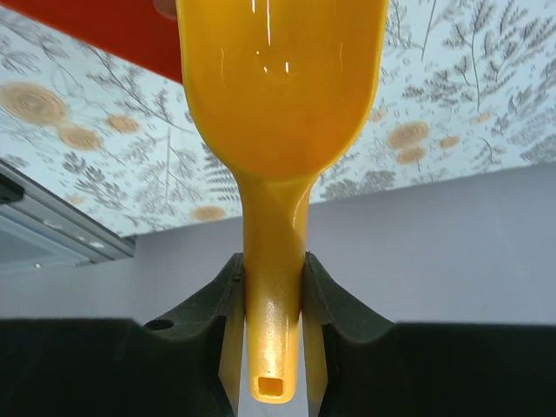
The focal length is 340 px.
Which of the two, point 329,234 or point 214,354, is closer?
point 214,354

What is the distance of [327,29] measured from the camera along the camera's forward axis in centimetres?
9.5

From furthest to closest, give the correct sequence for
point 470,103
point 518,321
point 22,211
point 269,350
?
point 518,321 → point 22,211 → point 470,103 → point 269,350

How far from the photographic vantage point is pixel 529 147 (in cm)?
37.8

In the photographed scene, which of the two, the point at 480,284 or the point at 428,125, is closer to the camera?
the point at 428,125

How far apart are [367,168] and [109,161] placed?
253 mm

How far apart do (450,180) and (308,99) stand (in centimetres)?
42.6

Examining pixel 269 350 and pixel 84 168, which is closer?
pixel 269 350

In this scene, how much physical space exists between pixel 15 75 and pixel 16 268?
384 millimetres

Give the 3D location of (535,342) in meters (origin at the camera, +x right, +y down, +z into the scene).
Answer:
(0.025, 0.013, 0.033)

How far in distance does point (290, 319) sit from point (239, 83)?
0.269 ft

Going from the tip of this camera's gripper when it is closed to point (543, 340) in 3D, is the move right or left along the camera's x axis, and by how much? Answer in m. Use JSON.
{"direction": "right", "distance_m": 0.027}

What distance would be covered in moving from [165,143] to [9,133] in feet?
0.36

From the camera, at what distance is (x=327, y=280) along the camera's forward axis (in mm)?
105

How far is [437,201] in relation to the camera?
45.6cm

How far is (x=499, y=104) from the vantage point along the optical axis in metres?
0.30

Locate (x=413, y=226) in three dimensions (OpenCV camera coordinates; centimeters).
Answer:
(17.8, 1.8, 44.8)

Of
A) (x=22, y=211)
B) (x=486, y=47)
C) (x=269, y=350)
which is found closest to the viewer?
(x=269, y=350)

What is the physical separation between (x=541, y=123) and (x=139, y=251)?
509mm

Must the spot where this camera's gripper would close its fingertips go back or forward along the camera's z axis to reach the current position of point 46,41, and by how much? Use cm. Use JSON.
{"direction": "forward", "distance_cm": 4.0}

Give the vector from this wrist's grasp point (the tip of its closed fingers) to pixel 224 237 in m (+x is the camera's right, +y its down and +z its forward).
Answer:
(-0.072, 0.015, 0.318)

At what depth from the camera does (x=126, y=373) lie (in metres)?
0.04

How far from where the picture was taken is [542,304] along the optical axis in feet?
1.32

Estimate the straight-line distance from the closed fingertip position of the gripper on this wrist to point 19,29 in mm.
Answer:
184

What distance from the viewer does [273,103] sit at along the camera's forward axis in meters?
0.10

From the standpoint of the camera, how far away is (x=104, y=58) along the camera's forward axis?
204 millimetres

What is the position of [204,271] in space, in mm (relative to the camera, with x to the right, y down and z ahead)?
(-99, 79, 458)
